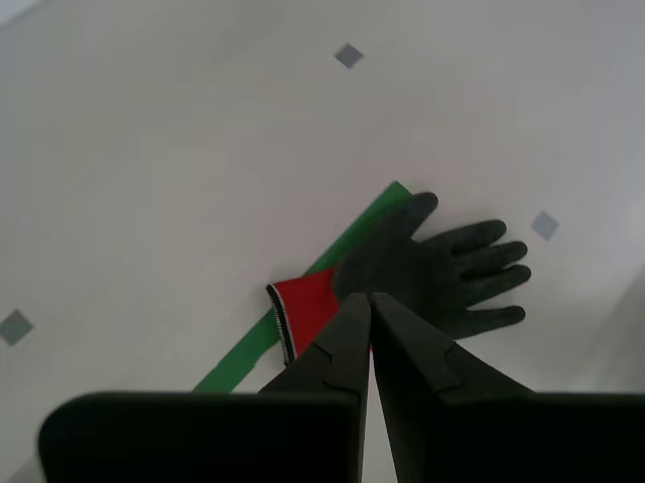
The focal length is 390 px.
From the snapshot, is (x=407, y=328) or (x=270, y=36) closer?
(x=407, y=328)

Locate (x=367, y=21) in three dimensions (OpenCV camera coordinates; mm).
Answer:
(48, -248, 438)

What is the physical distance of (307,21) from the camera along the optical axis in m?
0.432

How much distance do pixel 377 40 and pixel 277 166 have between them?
0.187m

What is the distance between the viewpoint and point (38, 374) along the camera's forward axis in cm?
31.8

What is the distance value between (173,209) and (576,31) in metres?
0.489

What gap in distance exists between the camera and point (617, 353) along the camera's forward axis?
1.178ft

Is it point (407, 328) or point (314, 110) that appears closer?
point (407, 328)

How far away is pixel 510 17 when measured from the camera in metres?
0.451

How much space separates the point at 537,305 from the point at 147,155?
395 millimetres

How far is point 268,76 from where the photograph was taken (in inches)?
16.09

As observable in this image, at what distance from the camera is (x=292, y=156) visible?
1.271 feet

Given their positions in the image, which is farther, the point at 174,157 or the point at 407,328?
the point at 174,157

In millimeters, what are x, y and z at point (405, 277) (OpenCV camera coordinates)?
(70, 30, 340)

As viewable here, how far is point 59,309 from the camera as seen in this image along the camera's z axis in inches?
13.05

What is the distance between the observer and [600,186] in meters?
0.402

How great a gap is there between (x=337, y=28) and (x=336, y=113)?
0.353 ft

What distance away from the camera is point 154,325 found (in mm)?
336

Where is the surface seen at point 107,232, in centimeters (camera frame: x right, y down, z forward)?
(-19.5, -0.9, 35.2)

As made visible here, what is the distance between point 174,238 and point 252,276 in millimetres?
79

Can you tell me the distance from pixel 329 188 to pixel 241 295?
0.130 metres
